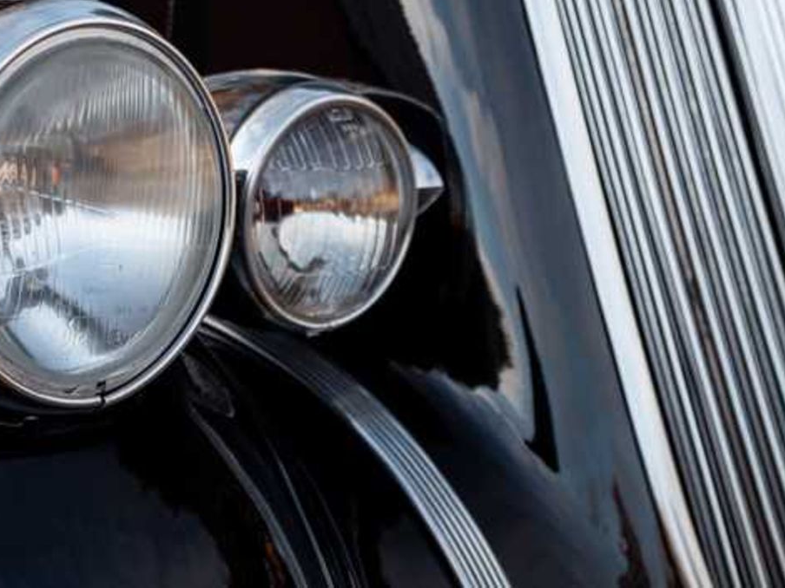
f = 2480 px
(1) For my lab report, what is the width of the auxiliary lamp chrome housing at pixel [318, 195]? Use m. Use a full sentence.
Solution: The real-world width of the auxiliary lamp chrome housing at pixel [318, 195] is close to 0.16 metres.
